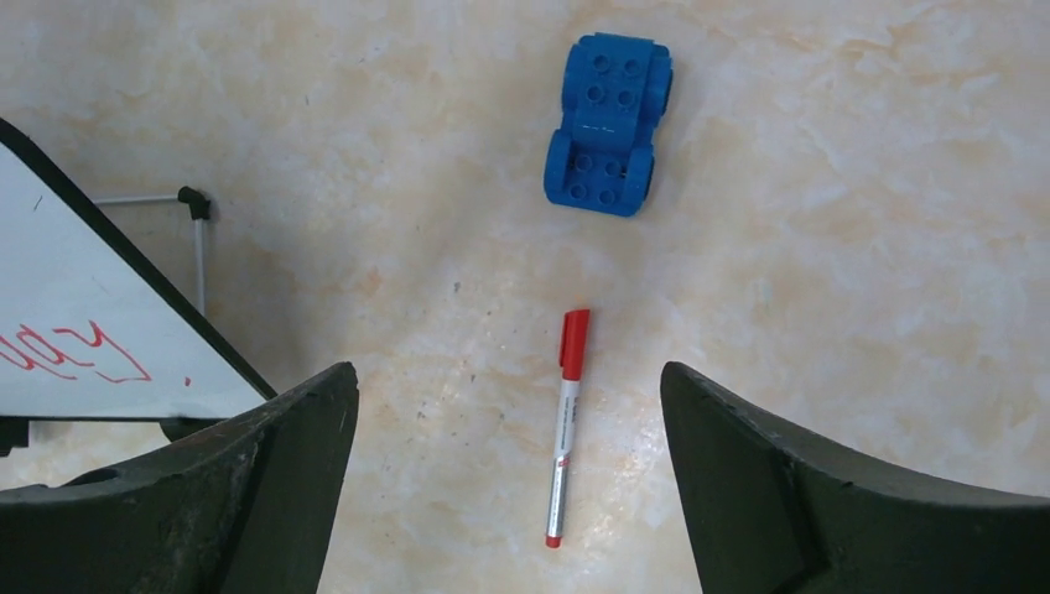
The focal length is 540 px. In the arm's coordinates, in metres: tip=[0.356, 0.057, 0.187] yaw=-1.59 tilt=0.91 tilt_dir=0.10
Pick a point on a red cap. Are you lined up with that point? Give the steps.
Red cap: pixel (577, 318)
Where the gripper would land, going straight down: (559, 345)
Gap right in the image ≈ 0.011 m
Gap up in the image ≈ 0.016 m
Image right, in the arm's axes = (cos(yaw), sin(yaw)) = (cos(-1.59), sin(-1.59)) = (-0.019, -1.000)
Image up, in the arm's axes = (-sin(yaw), cos(yaw)) = (1.000, -0.019)
Move = gap right × image right + gap up × image up = 0.011 × (-0.019, -1.000) + 0.016 × (1.000, -0.019) = (0.016, -0.011) m
Goal = tip + move = (0.356, 0.057) + (0.016, -0.011) = (0.372, 0.046) m
Length of the move = √(0.016² + (-0.011)²) = 0.019 m
Lined up (within 0.02 m)? 0.019 < 0.02, so yes
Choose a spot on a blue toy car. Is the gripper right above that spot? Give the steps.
Blue toy car: pixel (618, 68)
Where the gripper would land, going straight down: (559, 345)
Gap right in the image ≈ 0.034 m
Gap up in the image ≈ 0.146 m
Image right, in the arm's axes = (cos(yaw), sin(yaw)) = (cos(-1.59), sin(-1.59)) = (-0.019, -1.000)
Image up, in the arm's axes = (-sin(yaw), cos(yaw)) = (1.000, -0.019)
Move = gap right × image right + gap up × image up = 0.034 × (-0.019, -1.000) + 0.146 × (1.000, -0.019) = (0.145, -0.037) m
Goal = tip + move = (0.356, 0.057) + (0.145, -0.037) = (0.501, 0.020) m
Length of the move = √(0.145² + (-0.037)²) = 0.150 m
Lined up (within 0.02 m)? 0.150 ≥ 0.02, so no
